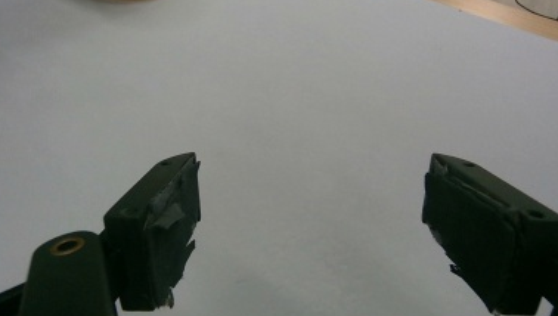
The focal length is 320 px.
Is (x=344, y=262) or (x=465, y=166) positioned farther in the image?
(x=344, y=262)

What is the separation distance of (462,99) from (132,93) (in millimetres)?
266

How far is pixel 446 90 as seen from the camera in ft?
0.889

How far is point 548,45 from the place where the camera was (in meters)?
0.322

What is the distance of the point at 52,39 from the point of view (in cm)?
27.8

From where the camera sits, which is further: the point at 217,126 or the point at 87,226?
the point at 217,126

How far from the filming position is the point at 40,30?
284 mm

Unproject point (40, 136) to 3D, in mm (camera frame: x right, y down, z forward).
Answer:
(-161, -14, 216)

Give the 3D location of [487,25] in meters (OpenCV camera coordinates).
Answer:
(0.221, -0.140, 0.336)

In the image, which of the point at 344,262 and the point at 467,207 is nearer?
the point at 467,207

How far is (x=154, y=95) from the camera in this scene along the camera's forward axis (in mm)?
245

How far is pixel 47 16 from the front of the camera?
0.975 feet

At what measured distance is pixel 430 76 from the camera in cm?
28.1

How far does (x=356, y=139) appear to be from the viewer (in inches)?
9.14

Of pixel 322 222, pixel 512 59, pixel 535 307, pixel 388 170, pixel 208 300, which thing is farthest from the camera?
pixel 512 59

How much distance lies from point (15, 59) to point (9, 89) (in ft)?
0.120

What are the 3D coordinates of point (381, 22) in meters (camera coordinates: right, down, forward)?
(0.104, -0.137, 0.325)

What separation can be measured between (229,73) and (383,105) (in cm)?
12.7

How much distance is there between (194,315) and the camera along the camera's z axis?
15.8 centimetres

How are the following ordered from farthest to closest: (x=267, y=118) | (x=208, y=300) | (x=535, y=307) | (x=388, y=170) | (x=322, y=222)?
(x=267, y=118) > (x=388, y=170) > (x=322, y=222) > (x=208, y=300) > (x=535, y=307)

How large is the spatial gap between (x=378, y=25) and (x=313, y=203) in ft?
0.712

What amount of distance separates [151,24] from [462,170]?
0.991 ft

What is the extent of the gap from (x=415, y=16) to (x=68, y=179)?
1.139ft
